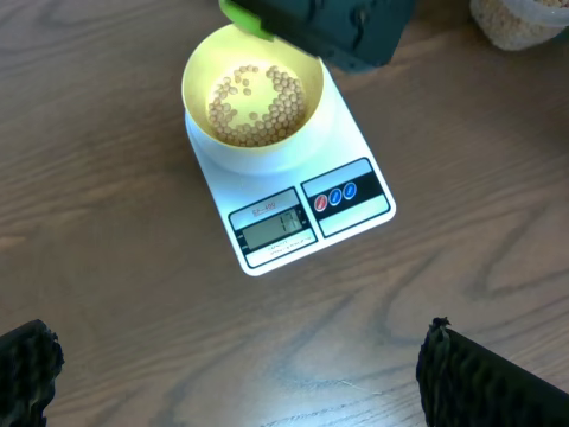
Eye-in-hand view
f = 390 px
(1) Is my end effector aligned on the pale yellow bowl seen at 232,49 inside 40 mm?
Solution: nope
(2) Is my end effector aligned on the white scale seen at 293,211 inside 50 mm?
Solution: nope
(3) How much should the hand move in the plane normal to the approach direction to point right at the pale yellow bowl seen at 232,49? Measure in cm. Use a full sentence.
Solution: The in-plane displacement from the gripper axis to the pale yellow bowl seen at 232,49 amounts to 0.9 cm left and 5.2 cm up.
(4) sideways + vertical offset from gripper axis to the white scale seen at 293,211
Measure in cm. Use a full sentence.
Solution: The sideways and vertical offset from the gripper's axis to the white scale seen at 293,211 is 4.7 cm right and 8.3 cm down.
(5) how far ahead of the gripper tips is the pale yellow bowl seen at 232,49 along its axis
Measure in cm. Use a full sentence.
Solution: For the fingertips to be even with the pale yellow bowl seen at 232,49, the arm must advance 31.1 cm.
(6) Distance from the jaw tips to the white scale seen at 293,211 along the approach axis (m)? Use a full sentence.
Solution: The gripper's remaining advance to be level with the white scale seen at 293,211 is 0.249 m.
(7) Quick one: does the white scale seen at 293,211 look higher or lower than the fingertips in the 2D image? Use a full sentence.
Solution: The white scale seen at 293,211 is higher in the 2D image.
